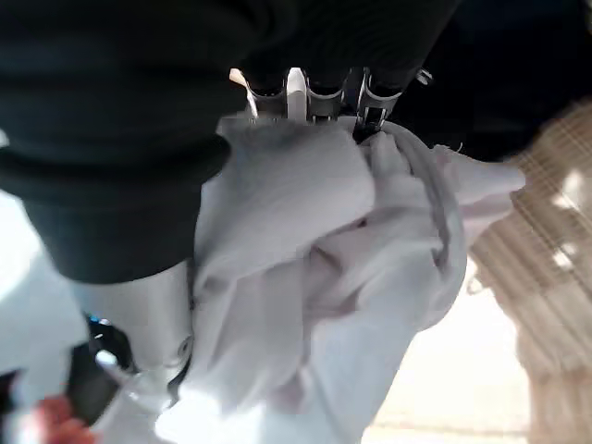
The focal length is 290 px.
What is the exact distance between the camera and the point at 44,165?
48mm

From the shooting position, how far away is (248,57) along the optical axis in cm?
7.3

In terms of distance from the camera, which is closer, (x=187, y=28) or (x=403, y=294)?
(x=187, y=28)

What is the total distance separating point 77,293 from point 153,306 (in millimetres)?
17

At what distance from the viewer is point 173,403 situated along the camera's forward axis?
96mm

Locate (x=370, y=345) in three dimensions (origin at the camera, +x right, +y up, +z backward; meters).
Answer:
(0.033, -0.041, -0.109)

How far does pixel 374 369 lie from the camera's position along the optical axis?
0.109 m

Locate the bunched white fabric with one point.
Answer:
(314, 268)

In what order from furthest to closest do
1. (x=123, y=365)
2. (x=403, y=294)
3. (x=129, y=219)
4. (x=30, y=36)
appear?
1. (x=403, y=294)
2. (x=123, y=365)
3. (x=129, y=219)
4. (x=30, y=36)

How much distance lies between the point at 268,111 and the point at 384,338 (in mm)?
97

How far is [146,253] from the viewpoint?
0.065m

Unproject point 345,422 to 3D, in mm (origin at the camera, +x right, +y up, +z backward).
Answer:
(23, -66, -105)

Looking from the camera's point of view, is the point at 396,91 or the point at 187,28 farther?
the point at 396,91

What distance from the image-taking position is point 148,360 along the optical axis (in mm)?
81

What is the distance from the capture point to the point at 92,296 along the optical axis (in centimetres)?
6.9

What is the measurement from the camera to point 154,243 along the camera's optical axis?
65 millimetres

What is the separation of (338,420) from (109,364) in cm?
7.7

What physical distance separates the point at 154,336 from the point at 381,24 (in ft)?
0.299
